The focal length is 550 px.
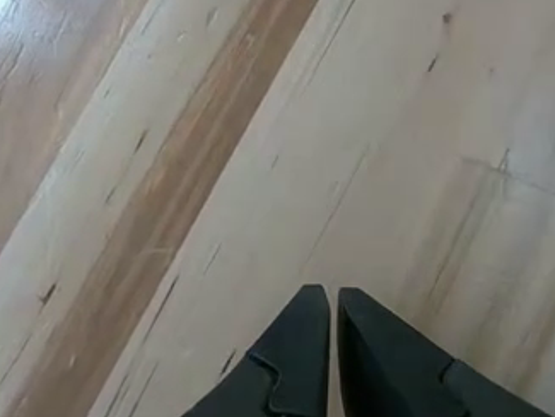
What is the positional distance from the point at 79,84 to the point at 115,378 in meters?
0.077

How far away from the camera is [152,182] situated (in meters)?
0.136

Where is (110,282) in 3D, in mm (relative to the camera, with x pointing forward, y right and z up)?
(133, -40, -18)

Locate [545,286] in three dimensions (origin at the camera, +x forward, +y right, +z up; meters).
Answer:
(0.108, 0.053, -0.015)

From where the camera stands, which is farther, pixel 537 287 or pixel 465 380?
pixel 537 287

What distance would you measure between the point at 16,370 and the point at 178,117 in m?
0.073

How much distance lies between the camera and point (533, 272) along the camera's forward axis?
0.109 meters

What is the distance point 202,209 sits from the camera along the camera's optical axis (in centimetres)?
13.1

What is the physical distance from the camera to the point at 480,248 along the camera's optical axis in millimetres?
113

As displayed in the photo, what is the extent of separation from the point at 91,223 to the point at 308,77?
0.064 m

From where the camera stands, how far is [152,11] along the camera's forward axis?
14.8 cm

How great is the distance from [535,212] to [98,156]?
104 millimetres

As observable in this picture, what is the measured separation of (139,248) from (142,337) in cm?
2.1

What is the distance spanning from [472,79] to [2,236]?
122 millimetres

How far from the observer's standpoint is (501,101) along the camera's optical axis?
0.388ft

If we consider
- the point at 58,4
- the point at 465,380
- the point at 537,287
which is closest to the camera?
the point at 465,380

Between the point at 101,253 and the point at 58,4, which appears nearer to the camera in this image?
the point at 101,253

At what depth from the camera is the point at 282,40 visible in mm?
136

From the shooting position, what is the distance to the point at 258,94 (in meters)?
0.134

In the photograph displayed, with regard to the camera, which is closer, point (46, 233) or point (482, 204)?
point (482, 204)

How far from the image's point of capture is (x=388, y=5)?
0.130 meters

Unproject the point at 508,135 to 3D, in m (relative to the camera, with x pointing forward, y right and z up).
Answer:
(0.116, 0.049, 0.015)

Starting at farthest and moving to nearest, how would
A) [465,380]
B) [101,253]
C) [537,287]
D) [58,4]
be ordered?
[58,4] > [101,253] > [537,287] > [465,380]
